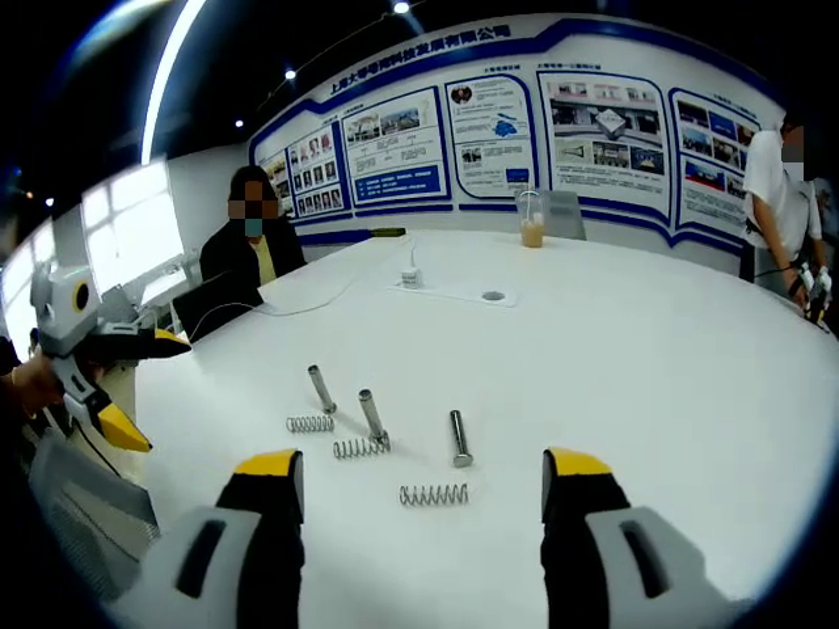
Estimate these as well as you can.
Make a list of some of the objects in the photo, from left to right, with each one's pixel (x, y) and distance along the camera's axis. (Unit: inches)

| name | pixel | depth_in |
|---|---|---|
| black laptop | [202, 311] | 19.3 |
| metal spring | [312, 423] | 10.4 |
| metal pin | [329, 406] | 10.9 |
| metal spring | [353, 447] | 9.3 |
| metal pin | [378, 434] | 9.4 |
| white plug adapter | [412, 277] | 21.4 |
| metal spring | [431, 494] | 7.4 |
| metal pin | [462, 459] | 8.0 |
| gray mesh chair | [563, 211] | 57.6 |

